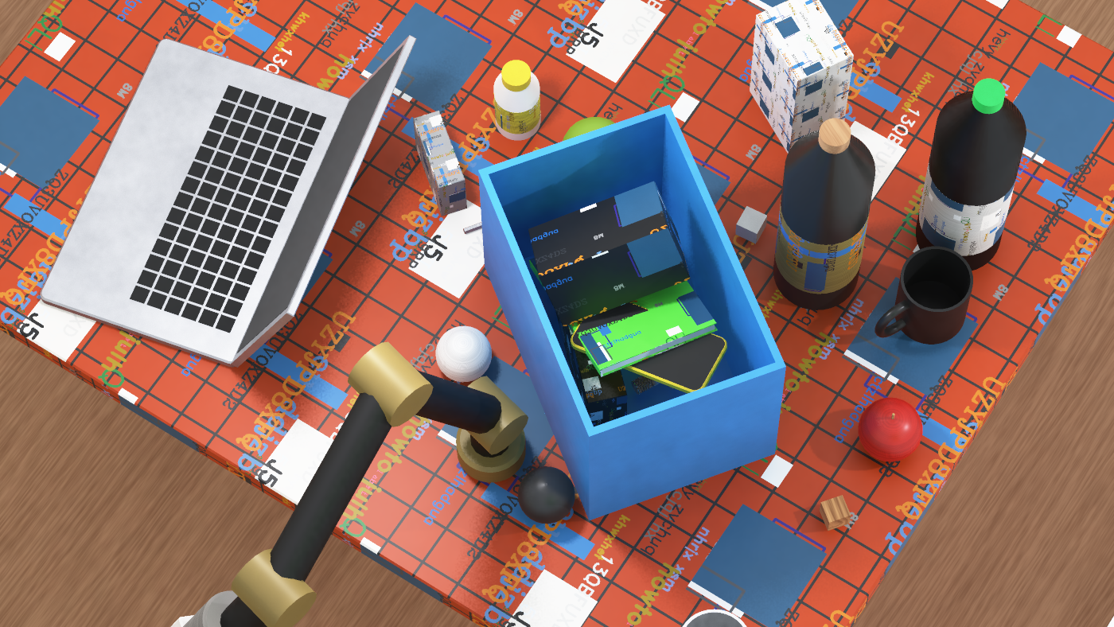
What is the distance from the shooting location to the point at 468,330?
138.49 inches

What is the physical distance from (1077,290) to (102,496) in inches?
49.00

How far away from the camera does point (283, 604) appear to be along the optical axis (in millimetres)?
3124

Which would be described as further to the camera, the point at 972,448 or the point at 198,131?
the point at 972,448

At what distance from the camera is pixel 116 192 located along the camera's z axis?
3629mm

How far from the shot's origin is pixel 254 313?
11.683ft

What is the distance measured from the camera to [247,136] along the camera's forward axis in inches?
143.85

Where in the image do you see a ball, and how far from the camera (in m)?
(463,353), 3.504 m

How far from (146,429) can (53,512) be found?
154 millimetres

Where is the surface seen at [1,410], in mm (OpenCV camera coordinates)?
(-691, 121, 4349)

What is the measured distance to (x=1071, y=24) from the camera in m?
4.561

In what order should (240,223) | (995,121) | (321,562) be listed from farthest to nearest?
(321,562)
(240,223)
(995,121)

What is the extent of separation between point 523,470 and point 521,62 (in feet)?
1.381

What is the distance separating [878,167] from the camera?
364.7 centimetres

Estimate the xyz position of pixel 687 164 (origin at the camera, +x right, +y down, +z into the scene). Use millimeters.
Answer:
(127, -145, 3404)

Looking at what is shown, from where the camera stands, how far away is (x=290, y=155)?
3.645 meters

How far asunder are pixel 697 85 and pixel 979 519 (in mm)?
852

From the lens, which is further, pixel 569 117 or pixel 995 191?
pixel 569 117
